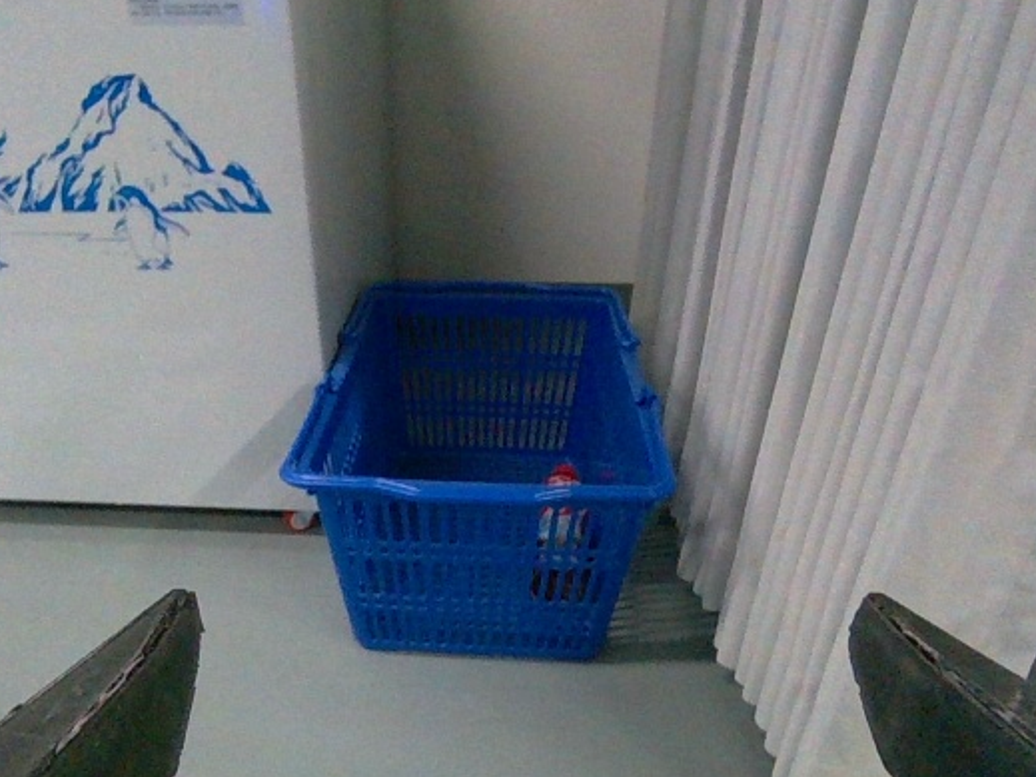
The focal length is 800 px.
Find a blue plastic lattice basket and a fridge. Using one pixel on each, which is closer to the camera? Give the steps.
Blue plastic lattice basket: at (464, 388), depth ~ 103.2 cm
Fridge: at (100, 172), depth ~ 70.3 cm
Depths: 70.3 < 103.2
Closer to the camera: fridge
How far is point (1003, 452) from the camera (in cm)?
41.6
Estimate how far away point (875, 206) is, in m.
0.478
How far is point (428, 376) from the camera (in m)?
1.025
